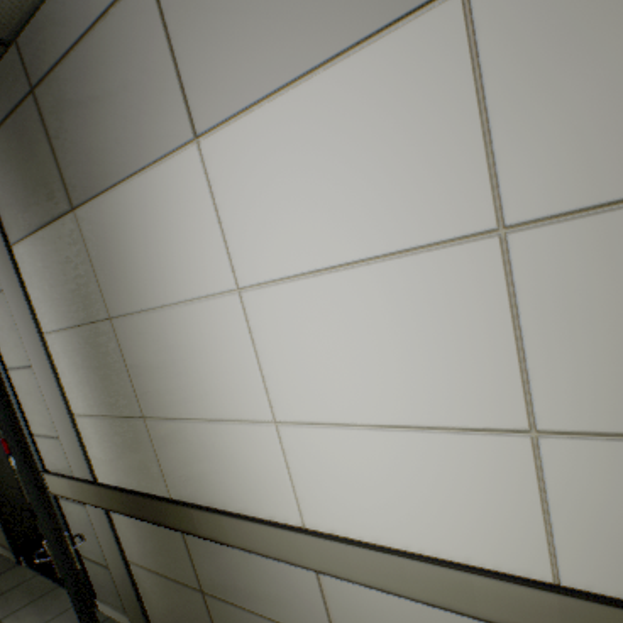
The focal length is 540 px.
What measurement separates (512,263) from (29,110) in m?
2.34

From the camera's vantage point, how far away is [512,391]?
1305mm

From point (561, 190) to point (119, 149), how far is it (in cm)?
171

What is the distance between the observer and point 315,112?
61.4 inches

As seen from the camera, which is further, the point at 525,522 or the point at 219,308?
the point at 219,308

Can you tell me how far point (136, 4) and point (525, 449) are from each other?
1.85 m

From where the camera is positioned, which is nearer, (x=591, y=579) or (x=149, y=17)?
(x=591, y=579)

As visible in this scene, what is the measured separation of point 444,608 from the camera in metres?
1.55

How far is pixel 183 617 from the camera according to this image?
3.03 metres

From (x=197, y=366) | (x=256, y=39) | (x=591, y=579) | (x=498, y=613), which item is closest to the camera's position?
(x=591, y=579)

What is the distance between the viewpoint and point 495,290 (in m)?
1.29

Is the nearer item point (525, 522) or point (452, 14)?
point (452, 14)

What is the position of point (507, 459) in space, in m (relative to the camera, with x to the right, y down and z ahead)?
(0.52, 0.40, 1.35)

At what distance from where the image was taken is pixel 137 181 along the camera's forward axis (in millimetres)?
2230

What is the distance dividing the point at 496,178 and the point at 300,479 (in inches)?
49.9

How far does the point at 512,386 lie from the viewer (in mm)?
1302

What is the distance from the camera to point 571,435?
1.22 m

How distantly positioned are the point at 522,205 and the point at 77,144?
6.41ft

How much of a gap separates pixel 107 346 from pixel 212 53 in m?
1.54

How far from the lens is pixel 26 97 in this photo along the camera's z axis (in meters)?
2.67

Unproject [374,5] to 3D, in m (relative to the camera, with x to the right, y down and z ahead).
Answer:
(0.16, -0.69, 1.37)

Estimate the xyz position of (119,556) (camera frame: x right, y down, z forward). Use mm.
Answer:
(-1225, 1587, 3389)

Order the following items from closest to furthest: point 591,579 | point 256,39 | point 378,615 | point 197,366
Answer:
point 591,579, point 256,39, point 378,615, point 197,366
